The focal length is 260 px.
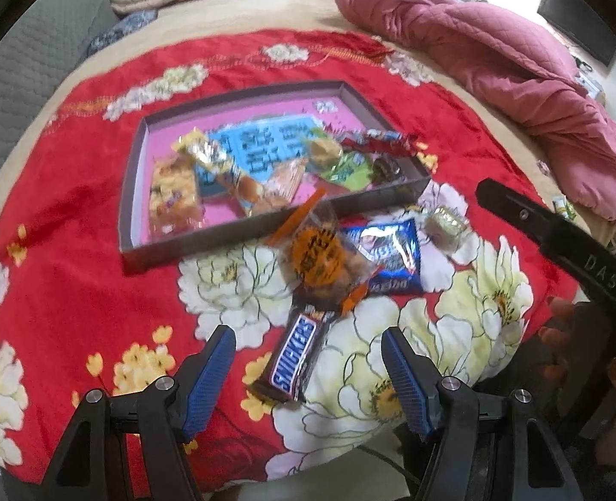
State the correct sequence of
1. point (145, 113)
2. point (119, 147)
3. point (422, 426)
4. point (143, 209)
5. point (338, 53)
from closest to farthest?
1. point (422, 426)
2. point (143, 209)
3. point (119, 147)
4. point (145, 113)
5. point (338, 53)

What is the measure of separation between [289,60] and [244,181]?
36.1 cm

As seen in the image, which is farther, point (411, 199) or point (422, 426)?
point (411, 199)

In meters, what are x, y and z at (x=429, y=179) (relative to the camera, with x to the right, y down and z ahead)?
(0.124, -0.074, 0.245)

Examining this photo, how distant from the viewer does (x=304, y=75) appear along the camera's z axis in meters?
0.388

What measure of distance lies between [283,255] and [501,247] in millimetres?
235

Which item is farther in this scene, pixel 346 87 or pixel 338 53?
pixel 338 53

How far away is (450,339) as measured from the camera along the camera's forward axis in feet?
0.629

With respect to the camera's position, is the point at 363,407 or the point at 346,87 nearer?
the point at 363,407

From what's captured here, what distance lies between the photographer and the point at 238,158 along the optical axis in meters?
0.276

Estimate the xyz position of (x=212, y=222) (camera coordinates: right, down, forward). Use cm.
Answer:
(-8.8, -2.7, 23.4)

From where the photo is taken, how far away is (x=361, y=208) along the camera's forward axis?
24.6 centimetres

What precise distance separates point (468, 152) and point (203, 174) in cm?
38.2

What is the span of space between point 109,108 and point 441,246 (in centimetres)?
56.8

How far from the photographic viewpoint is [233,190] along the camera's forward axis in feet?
0.760

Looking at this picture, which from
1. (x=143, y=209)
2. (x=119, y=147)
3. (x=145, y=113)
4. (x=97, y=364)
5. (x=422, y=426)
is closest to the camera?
(x=422, y=426)

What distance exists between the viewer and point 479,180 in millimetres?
294

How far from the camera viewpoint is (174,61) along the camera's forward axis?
407mm

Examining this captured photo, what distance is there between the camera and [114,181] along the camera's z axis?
0.248m

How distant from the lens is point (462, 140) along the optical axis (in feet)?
1.165

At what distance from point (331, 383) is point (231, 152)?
0.844 feet

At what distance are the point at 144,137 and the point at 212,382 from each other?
1.088 ft

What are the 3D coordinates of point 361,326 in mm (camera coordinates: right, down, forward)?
(42, 58, 195)
